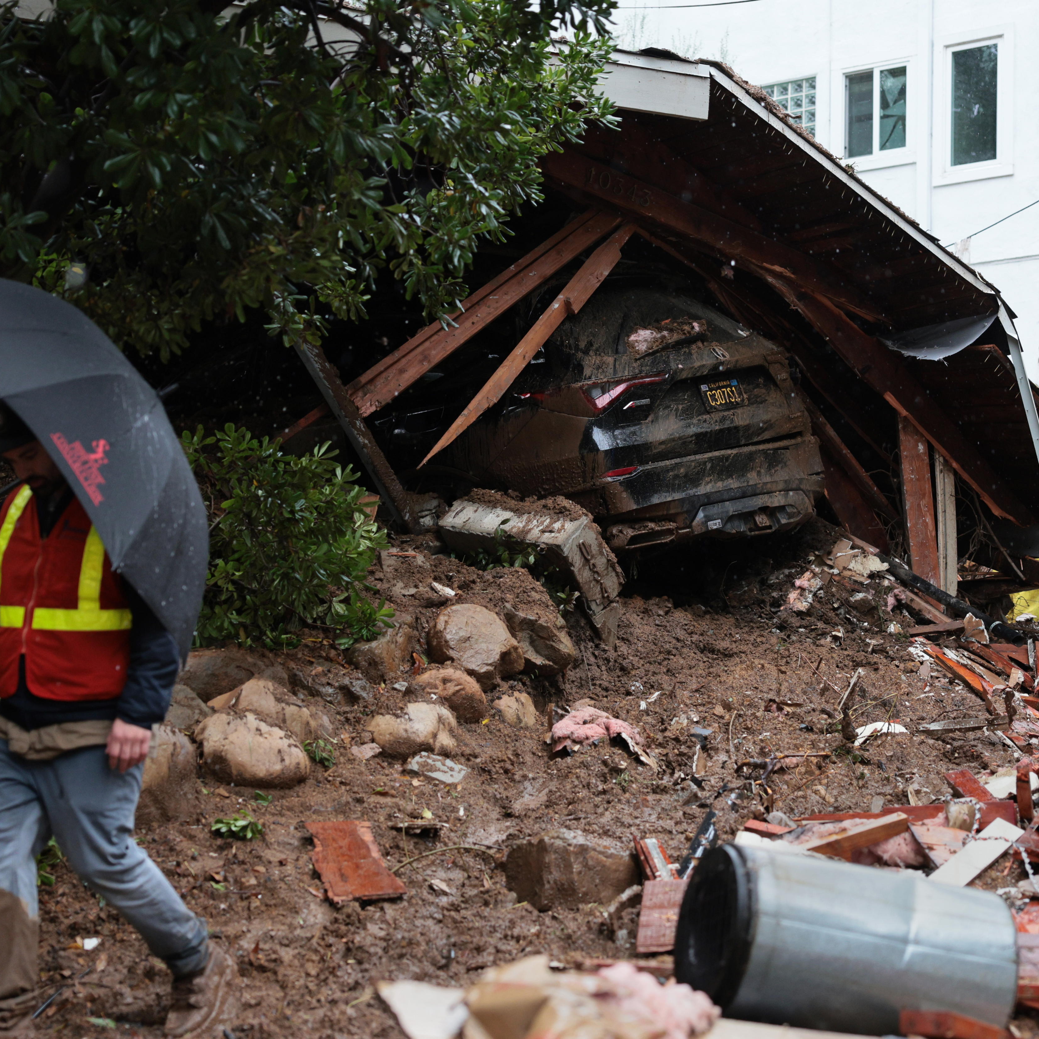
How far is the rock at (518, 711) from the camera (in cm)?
569.1
